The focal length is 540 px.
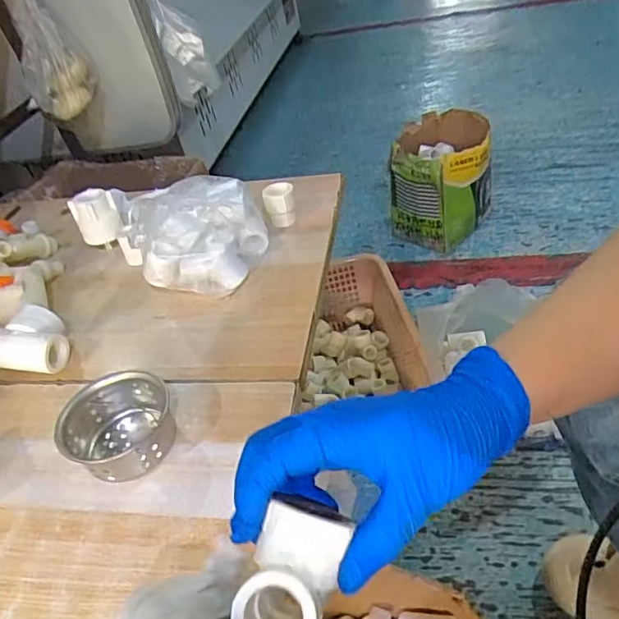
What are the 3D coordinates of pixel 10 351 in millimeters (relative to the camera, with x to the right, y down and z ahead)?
(-251, 35, 450)

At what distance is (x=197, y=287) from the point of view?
0.503 m

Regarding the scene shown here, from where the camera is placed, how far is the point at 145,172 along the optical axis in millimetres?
1082

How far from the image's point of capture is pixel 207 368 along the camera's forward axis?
17.07 inches

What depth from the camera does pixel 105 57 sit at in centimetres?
106.7

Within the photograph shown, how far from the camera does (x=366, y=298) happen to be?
111.0cm

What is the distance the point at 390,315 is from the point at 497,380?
798 mm

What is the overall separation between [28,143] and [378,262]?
92.2 cm

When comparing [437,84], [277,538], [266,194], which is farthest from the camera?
[437,84]

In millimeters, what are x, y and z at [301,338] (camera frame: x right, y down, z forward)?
(-6, 24, 442)

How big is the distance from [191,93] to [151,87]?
349mm

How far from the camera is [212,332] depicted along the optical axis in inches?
18.51

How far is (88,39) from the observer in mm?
1044

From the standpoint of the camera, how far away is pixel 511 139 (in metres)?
1.640

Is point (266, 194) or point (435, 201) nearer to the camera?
point (266, 194)

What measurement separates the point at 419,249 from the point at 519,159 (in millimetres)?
497

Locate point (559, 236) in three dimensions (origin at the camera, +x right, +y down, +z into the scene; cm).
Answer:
(56.6, -16.6, 121.3)

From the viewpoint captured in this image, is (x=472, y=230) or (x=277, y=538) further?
(x=472, y=230)

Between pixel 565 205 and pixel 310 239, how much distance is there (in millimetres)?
969

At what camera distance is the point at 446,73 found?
6.886 feet

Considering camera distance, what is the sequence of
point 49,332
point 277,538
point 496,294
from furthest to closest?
point 496,294 > point 49,332 > point 277,538

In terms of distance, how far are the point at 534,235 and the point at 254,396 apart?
3.377ft

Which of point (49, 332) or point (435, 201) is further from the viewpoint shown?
point (435, 201)
